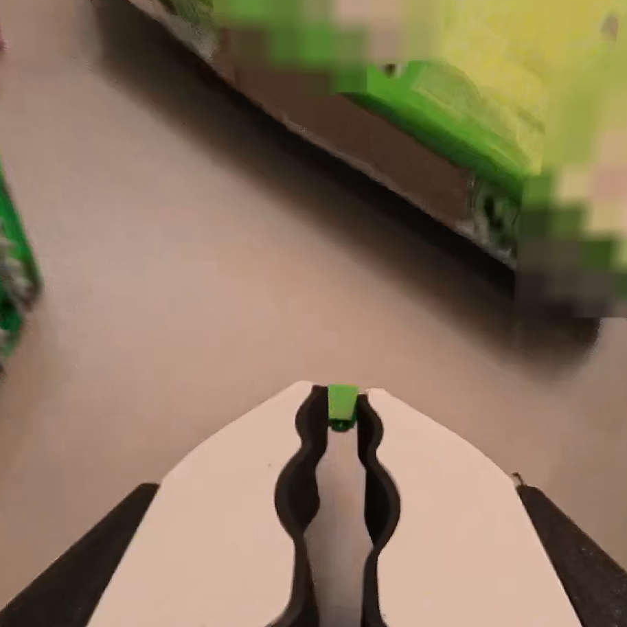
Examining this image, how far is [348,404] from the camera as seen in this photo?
132 mm

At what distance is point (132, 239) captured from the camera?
192mm

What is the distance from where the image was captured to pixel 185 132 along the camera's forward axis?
0.732ft

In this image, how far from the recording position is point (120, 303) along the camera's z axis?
178mm

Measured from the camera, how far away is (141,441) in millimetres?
154

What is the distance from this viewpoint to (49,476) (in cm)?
14.4

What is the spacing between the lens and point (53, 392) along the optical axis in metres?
0.157

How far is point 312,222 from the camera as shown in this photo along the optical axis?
21.4cm

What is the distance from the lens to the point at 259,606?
2.62 inches
